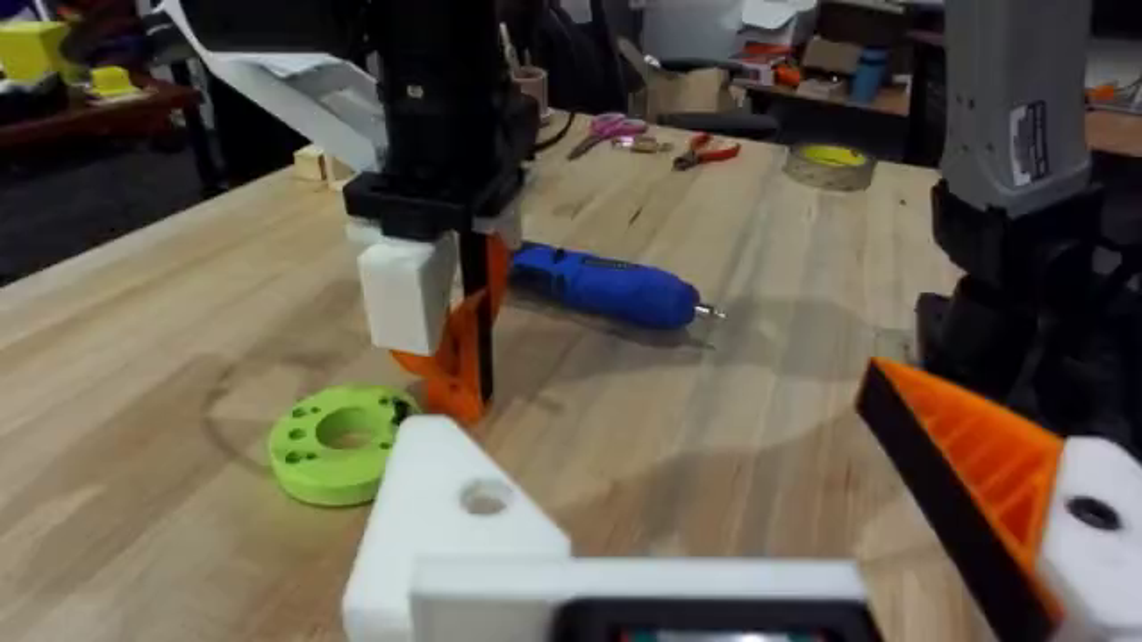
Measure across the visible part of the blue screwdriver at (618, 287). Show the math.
Physical size ≈ 4.3 cm
Opposite edges: (611, 316), (624, 263)
Size in the image = √((624 - 611)² + (316 - 263)²) = 55 px
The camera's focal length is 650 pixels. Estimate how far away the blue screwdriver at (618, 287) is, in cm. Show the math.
Distance = focal length × physical size / size in the image = 650 × 4.3 / 55 = 50.8 cm
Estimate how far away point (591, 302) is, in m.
0.513
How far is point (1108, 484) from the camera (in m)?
0.114
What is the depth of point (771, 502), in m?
0.371
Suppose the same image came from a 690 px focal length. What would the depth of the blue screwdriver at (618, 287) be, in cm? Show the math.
Distance = focal length × physical size / size in the image = 690 × 4.3 / 55 = 53.9 cm
